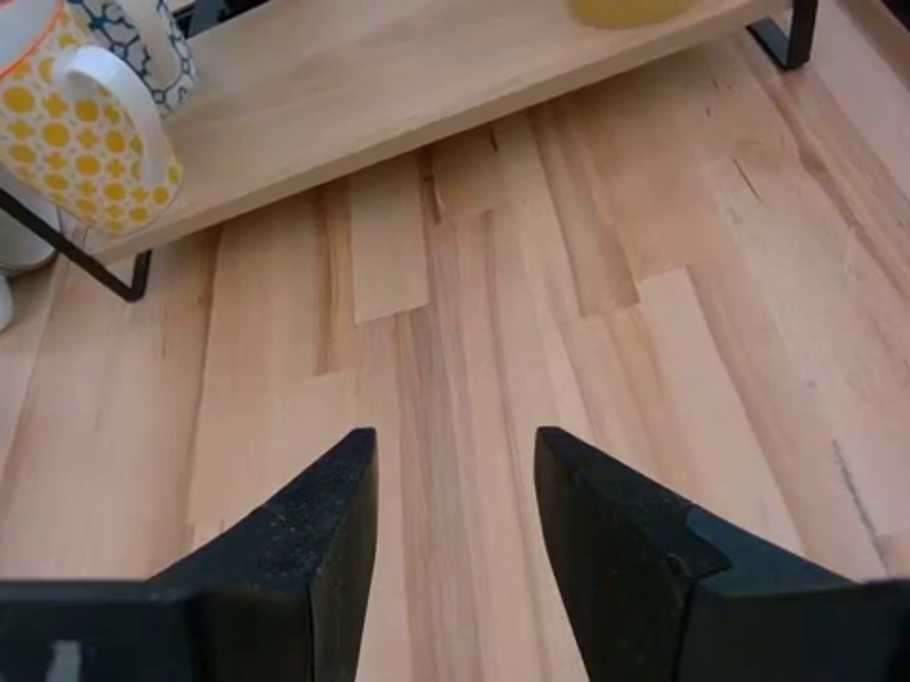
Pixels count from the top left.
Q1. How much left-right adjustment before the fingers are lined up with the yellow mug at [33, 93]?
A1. Left 17.8cm.

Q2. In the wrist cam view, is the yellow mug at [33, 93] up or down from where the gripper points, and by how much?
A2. Up 6.5cm.

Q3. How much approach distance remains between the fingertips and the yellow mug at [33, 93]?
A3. 20.0cm.

